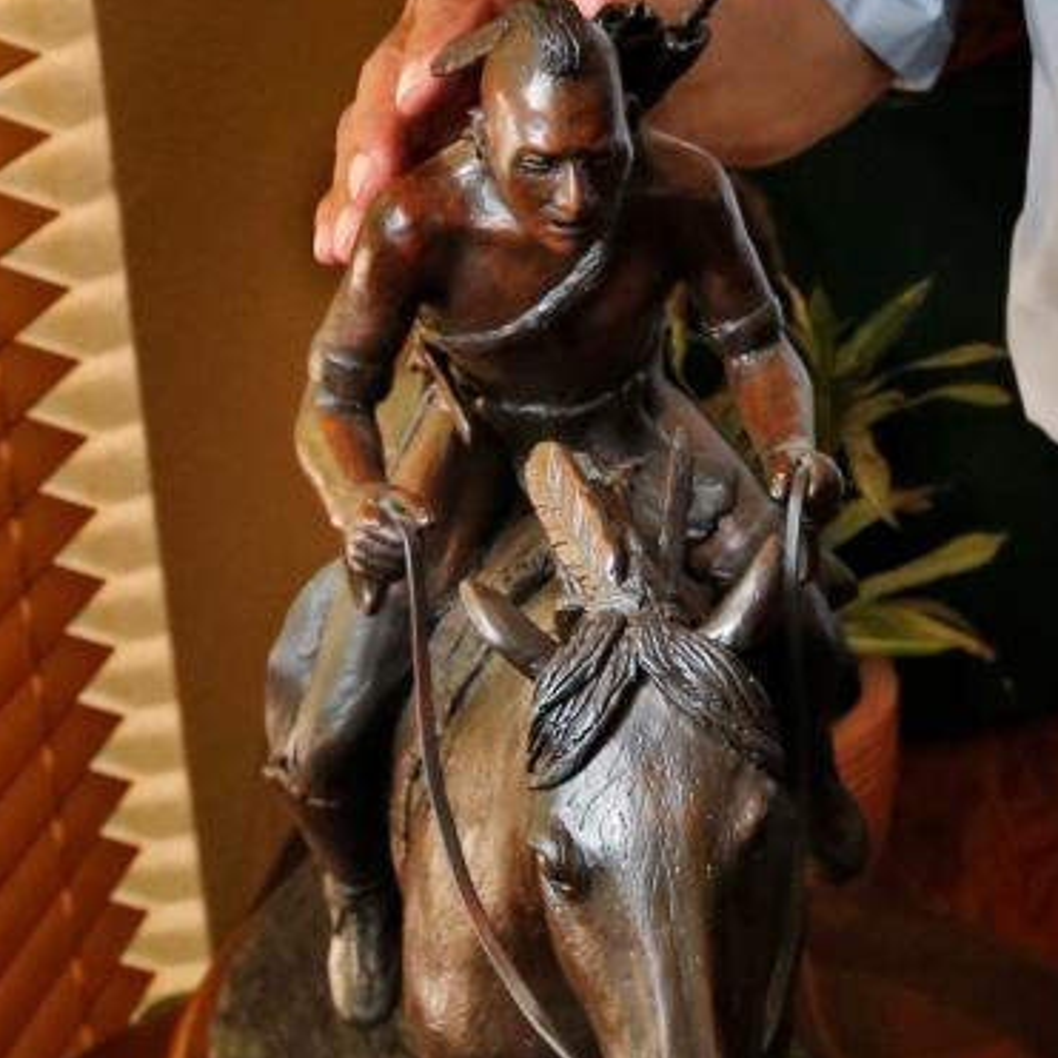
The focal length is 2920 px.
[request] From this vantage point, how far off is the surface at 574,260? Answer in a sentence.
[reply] Relative to the camera, the surface at 574,260 sits at a depth of 32.7 inches.
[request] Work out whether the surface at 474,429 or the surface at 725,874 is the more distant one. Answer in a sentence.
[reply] When the surface at 474,429 and the surface at 725,874 are compared by camera distance, the farther is the surface at 474,429.
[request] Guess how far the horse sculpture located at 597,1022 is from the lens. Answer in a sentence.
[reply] Seen from the camera, the horse sculpture located at 597,1022 lies at a depth of 29.6 inches.
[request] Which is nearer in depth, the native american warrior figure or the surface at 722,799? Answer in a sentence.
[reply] Of the native american warrior figure and the surface at 722,799, nearest the camera position is the surface at 722,799.
